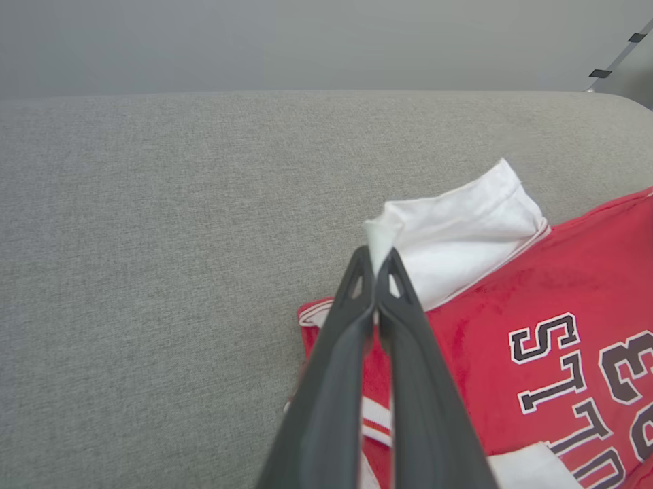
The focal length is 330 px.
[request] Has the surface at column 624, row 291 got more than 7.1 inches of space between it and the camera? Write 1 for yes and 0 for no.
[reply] 1
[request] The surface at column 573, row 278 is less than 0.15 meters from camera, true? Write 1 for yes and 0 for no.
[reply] 0
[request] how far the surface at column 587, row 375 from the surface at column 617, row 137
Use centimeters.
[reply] 36.4 centimeters
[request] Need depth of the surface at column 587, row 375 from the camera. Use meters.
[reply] 0.222 meters
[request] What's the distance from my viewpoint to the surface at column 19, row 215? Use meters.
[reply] 0.226 meters
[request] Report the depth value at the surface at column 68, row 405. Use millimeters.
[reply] 179 millimeters
